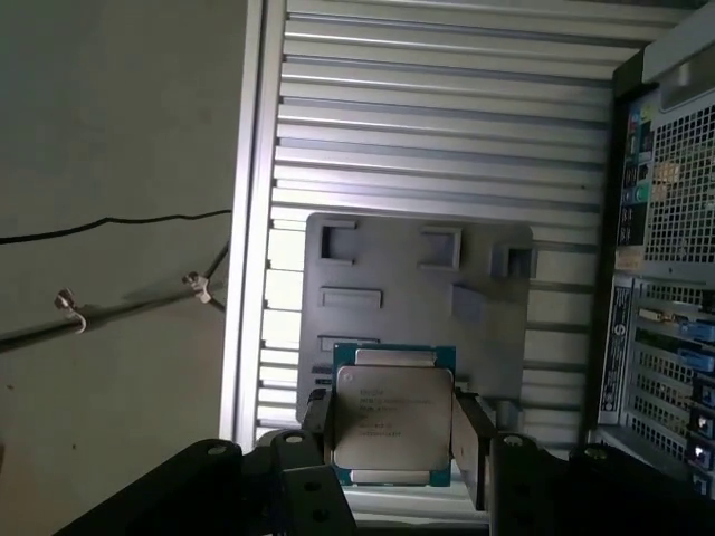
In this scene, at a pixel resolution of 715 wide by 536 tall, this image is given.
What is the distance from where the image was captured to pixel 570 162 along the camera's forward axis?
425mm

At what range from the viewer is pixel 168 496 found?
0.084 meters

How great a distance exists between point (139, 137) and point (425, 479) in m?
1.347

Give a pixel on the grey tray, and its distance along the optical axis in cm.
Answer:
(412, 279), 42.5 cm

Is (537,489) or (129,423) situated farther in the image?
(129,423)

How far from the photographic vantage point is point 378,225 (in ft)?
1.390

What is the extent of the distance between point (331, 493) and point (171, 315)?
4.259ft

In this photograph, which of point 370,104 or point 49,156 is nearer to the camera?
point 370,104

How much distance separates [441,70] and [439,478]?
37.9 cm

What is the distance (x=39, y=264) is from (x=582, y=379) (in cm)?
142.1

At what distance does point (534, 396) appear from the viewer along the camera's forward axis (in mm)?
436

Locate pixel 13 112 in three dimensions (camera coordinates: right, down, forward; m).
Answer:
(-0.984, -0.460, 1.246)

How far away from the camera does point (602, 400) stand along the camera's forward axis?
1.357 feet

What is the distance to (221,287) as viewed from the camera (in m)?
1.074

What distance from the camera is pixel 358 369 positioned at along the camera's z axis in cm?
15.9

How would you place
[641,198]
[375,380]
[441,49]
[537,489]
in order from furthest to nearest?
1. [441,49]
2. [641,198]
3. [375,380]
4. [537,489]

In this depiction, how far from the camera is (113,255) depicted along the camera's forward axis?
126.0cm

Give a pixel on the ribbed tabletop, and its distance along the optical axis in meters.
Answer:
[447, 123], 0.425 meters

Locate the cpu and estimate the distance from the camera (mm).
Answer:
(394, 414), 159 mm

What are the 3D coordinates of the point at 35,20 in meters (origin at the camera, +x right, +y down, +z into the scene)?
(-0.917, -0.717, 1.240)
